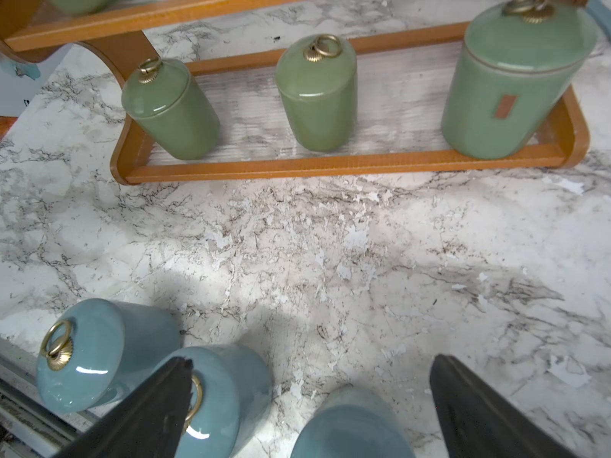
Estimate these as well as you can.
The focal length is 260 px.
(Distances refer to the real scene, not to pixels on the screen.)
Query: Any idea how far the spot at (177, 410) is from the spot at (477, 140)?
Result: ~27.0 cm
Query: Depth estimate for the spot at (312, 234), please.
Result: ~27.2 cm
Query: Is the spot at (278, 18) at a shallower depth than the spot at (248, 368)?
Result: no
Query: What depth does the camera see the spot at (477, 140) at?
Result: ~22.4 cm
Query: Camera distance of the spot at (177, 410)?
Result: ~8.8 cm
